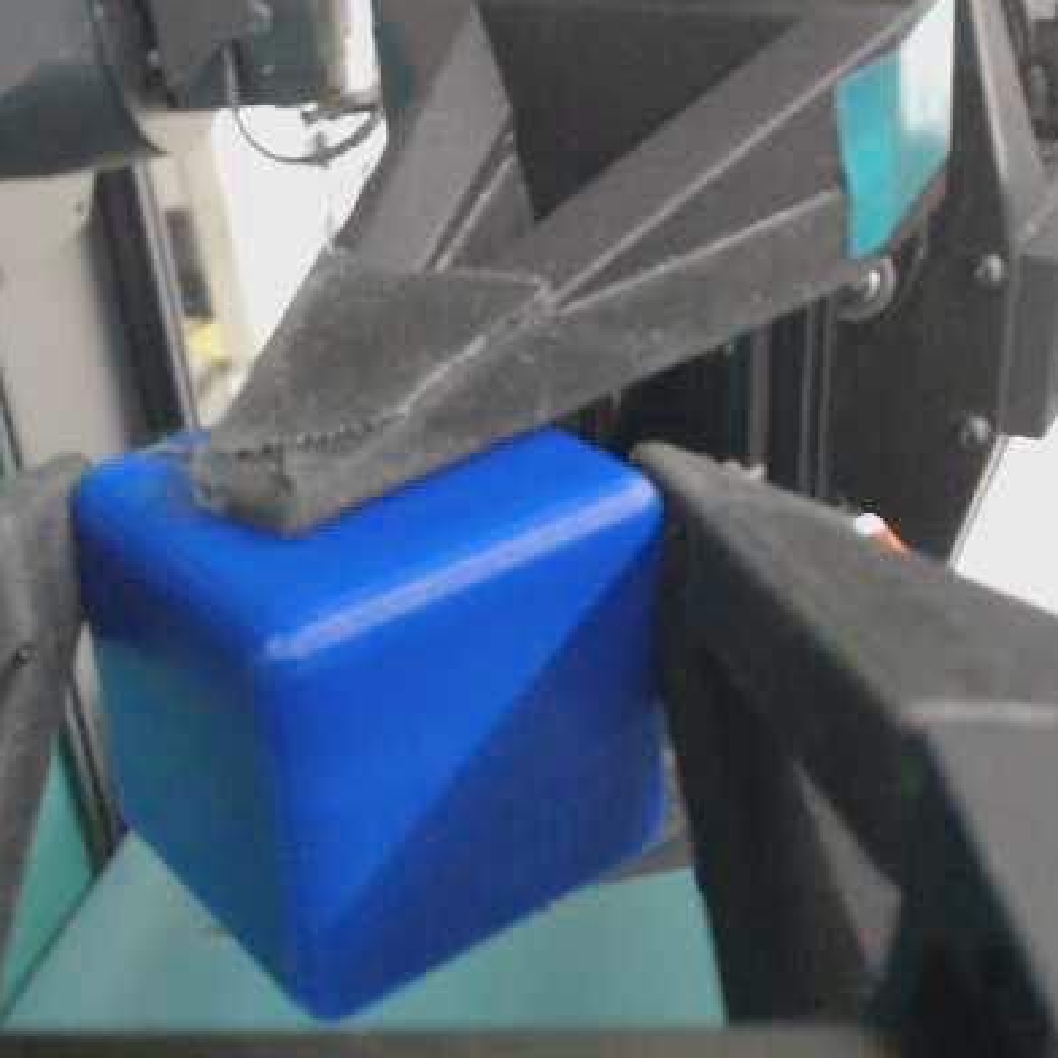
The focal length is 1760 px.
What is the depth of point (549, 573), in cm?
14.5
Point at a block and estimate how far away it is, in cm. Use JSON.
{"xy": [387, 708], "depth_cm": 14.0}
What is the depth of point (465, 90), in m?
0.193
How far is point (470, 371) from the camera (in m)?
0.151
